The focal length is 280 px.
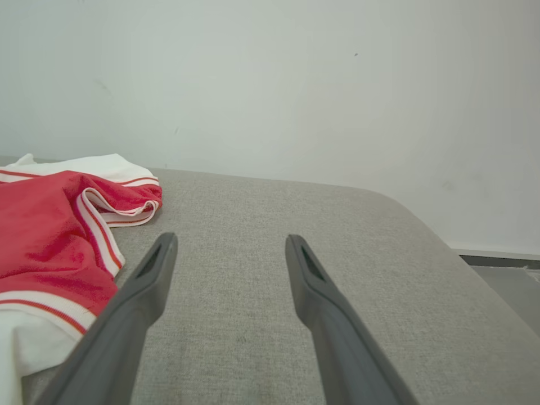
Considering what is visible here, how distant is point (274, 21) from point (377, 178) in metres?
0.45

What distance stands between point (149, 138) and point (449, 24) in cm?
68.9

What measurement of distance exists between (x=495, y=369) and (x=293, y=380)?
16.6 cm

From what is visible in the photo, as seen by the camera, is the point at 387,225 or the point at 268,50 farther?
the point at 268,50

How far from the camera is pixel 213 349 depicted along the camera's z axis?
181 millimetres

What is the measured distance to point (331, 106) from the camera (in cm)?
64.8

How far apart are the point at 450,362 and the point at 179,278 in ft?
0.72

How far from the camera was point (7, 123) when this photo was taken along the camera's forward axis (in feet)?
1.86

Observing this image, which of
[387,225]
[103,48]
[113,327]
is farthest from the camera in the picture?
[103,48]

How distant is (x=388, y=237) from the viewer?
0.37 m

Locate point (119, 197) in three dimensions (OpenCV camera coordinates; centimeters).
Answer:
(-15.2, -0.5, 26.3)

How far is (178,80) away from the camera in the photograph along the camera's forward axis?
579mm

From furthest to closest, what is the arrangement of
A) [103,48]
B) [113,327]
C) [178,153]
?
[178,153], [103,48], [113,327]

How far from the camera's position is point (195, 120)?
62.8cm

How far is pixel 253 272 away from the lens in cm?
24.9

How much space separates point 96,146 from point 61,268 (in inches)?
22.57

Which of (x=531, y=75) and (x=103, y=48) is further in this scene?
(x=531, y=75)

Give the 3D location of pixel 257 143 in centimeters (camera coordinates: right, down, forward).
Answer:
(-3.2, -14.3, 67.3)

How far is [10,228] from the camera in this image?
0.580ft

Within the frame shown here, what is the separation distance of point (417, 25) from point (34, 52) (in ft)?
2.63

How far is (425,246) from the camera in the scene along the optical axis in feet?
1.24

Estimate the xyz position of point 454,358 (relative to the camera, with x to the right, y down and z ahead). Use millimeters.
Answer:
(141, 120, 227)

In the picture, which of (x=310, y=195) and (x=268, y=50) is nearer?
(x=310, y=195)
